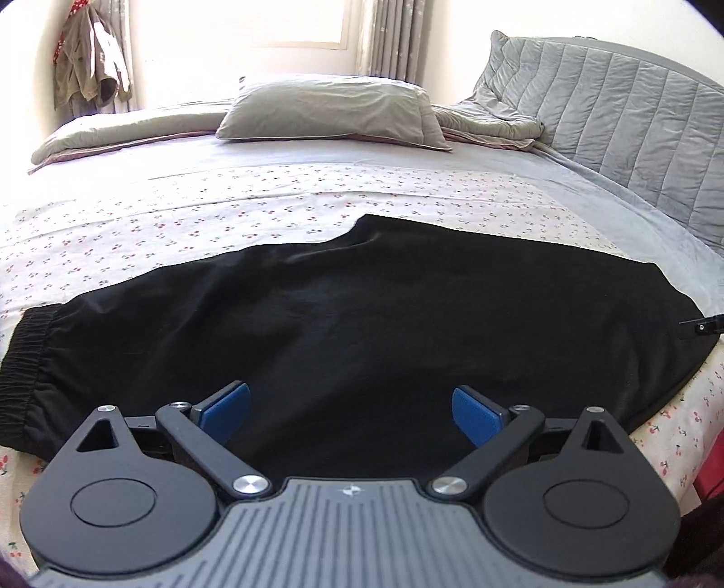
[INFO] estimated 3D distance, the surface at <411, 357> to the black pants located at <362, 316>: 5 centimetres
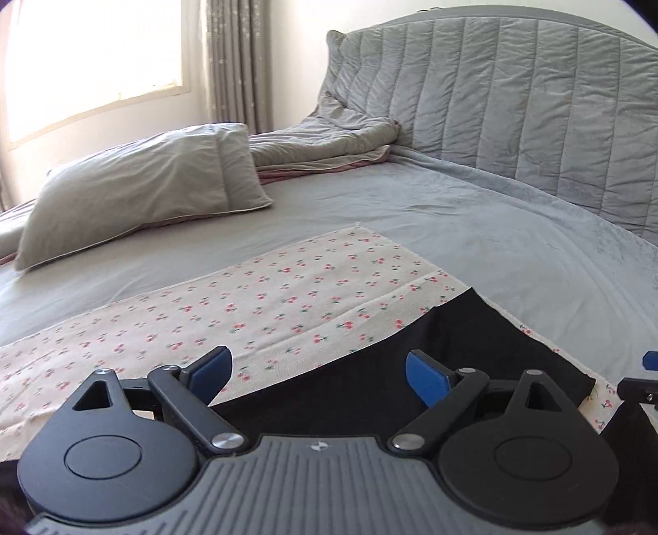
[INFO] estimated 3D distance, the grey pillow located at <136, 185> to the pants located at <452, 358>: 68 centimetres
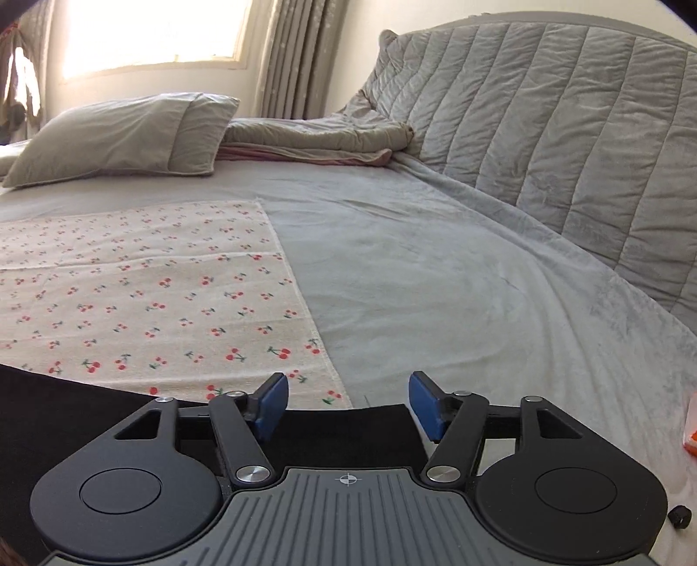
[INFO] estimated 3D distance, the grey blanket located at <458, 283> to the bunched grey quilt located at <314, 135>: 73 centimetres
